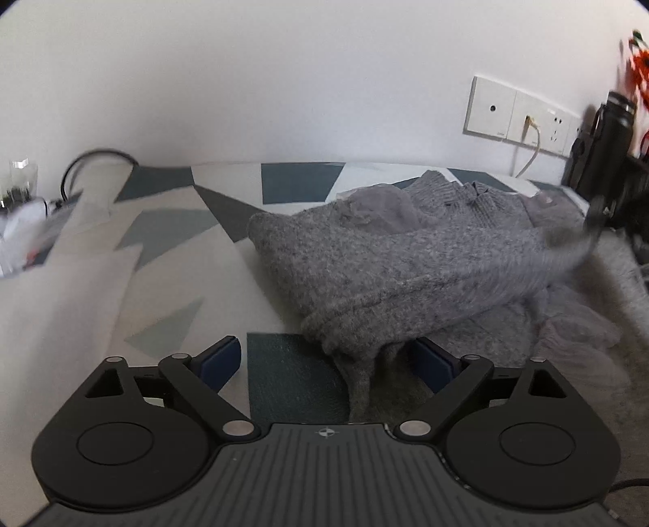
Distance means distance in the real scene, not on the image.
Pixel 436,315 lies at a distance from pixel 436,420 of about 8.6 centimeters.
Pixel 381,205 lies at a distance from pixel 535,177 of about 44.4 centimeters.
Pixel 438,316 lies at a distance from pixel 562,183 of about 59.5 centimeters.
